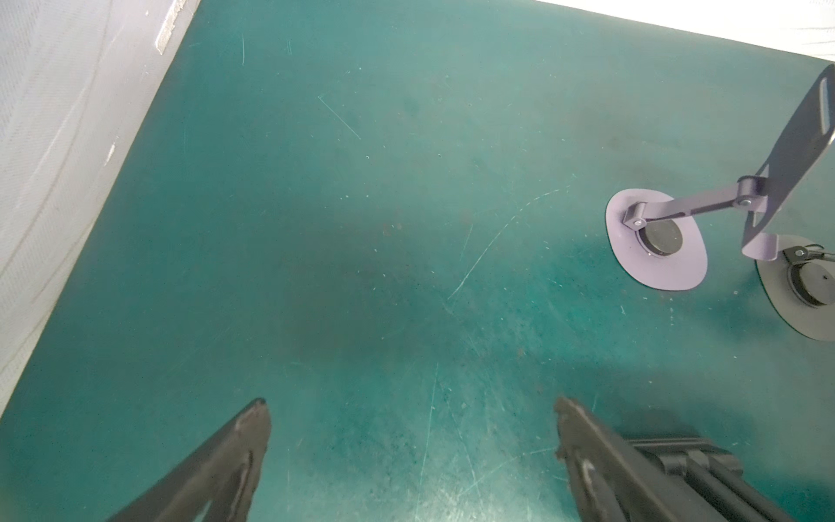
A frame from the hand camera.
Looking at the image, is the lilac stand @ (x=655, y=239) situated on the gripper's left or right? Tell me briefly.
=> Confirmed: right.
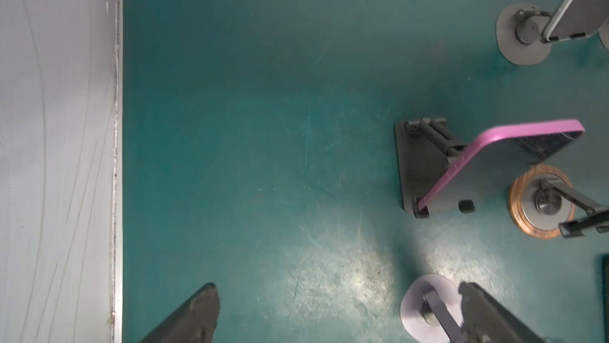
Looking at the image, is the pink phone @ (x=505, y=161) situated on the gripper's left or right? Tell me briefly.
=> Confirmed: right.
